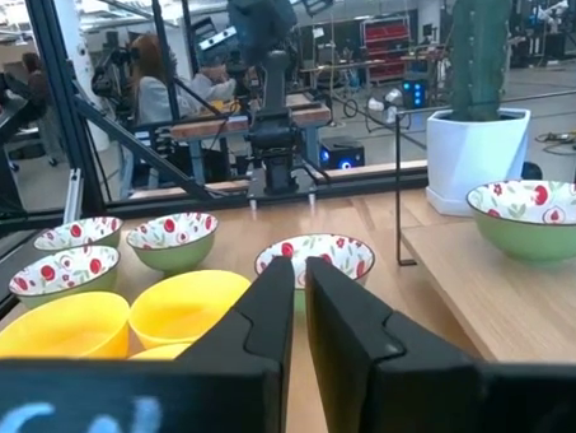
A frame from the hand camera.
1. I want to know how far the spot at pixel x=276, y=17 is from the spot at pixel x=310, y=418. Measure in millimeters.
roughly 435 mm
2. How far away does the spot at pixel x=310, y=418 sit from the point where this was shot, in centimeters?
Roughly 32.1 cm from the viewpoint.
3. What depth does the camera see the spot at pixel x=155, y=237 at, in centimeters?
I'd say 61.9 cm.
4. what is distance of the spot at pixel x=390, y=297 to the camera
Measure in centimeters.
Somewhere near 47.2 cm.
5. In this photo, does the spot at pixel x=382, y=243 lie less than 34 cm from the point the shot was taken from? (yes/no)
no
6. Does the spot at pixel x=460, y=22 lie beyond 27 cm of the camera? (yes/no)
yes
